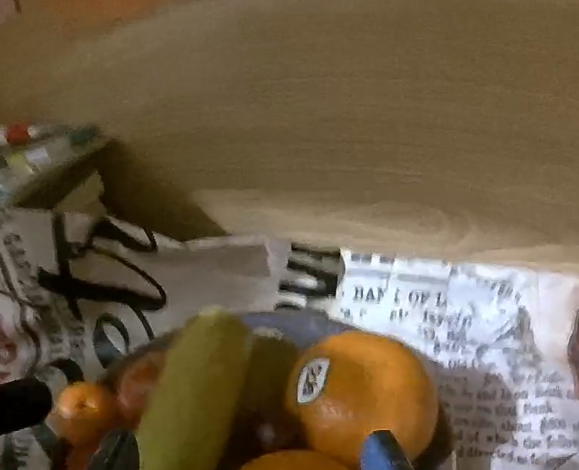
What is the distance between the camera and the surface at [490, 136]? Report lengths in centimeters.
Approx. 22.9 centimeters.
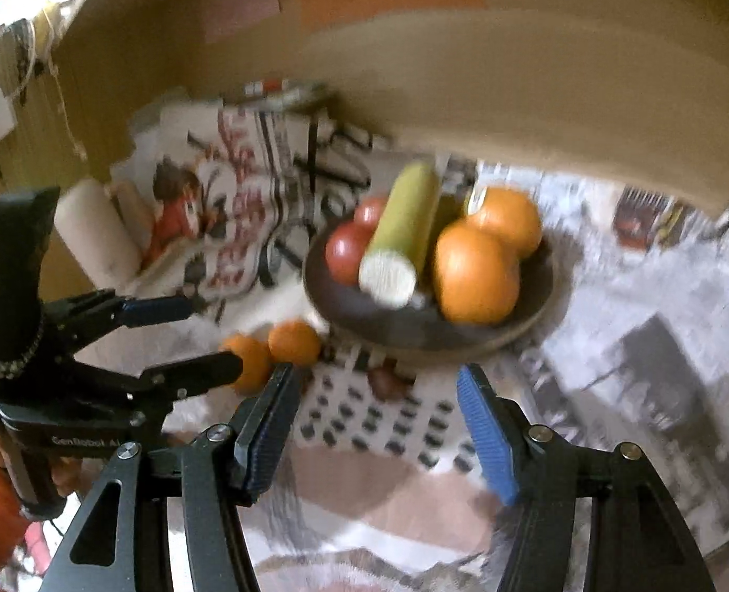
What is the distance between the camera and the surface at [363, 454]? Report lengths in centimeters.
Approx. 16.1 centimeters.
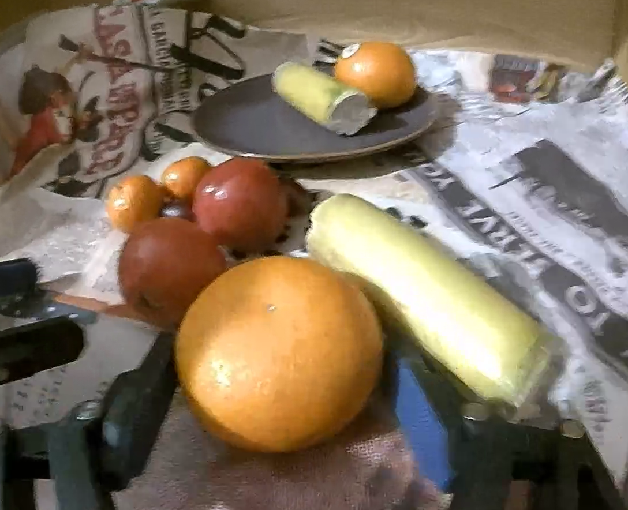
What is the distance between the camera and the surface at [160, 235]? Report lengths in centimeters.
Approx. 12.9 centimeters.
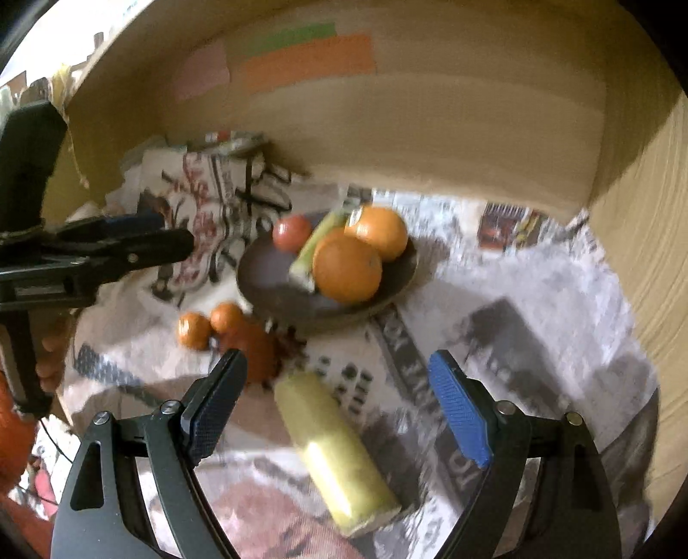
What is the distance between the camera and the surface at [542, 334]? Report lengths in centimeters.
Approx. 18.7 centimeters.
